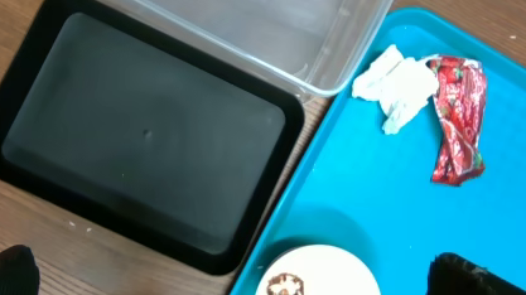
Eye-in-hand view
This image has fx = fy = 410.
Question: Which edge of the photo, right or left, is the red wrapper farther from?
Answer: Left

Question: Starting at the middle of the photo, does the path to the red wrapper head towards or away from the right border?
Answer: Towards

